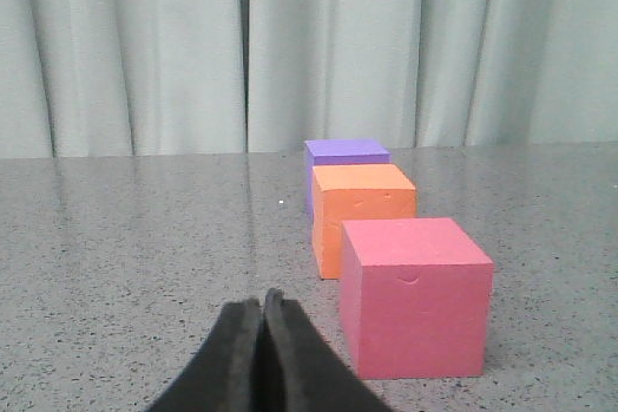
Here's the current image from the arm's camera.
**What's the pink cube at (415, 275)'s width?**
7.6 cm

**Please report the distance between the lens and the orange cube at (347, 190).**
36.1 cm

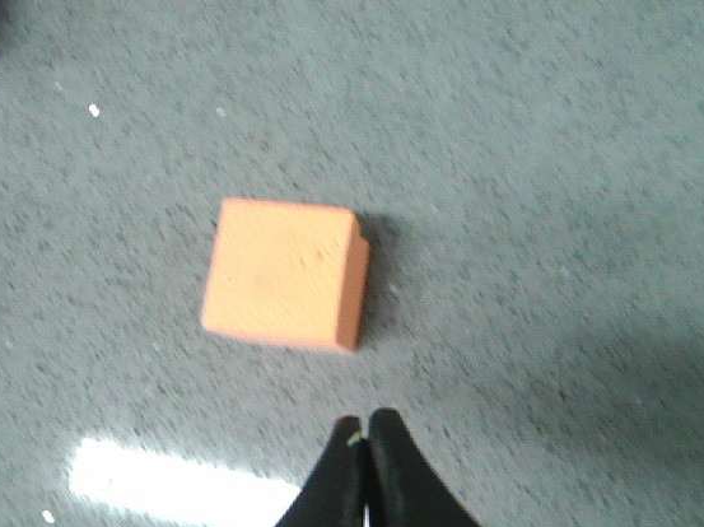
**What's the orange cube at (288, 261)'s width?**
7.5 cm

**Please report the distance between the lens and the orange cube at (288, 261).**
27.2 cm

